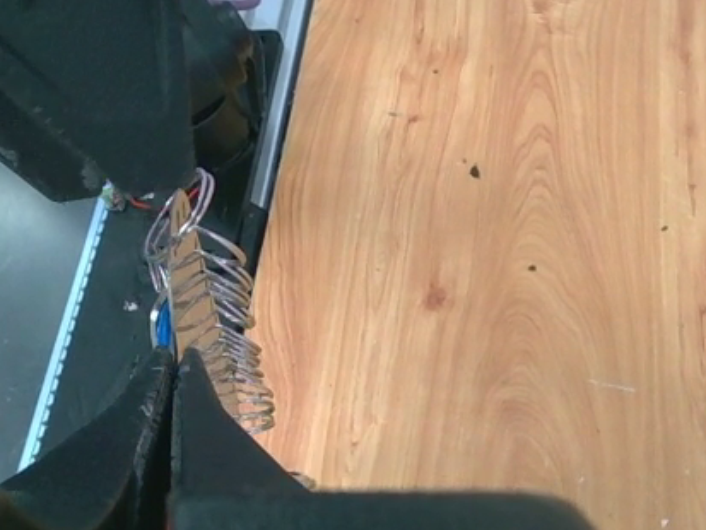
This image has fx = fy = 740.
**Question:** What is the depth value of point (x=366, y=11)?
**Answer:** Point (x=366, y=11) sits about 56.3 cm away.

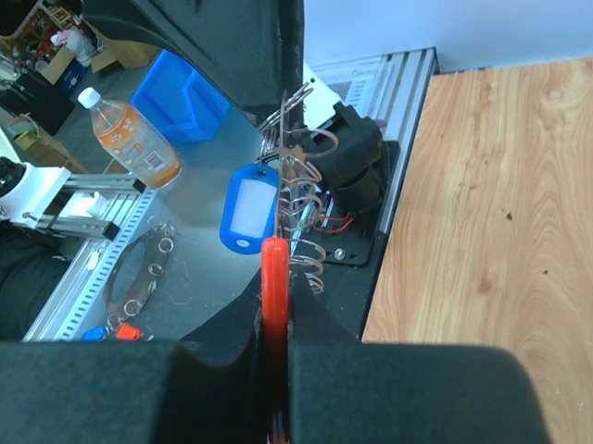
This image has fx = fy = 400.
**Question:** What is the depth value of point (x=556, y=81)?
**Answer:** Point (x=556, y=81) sits about 51.3 cm away.

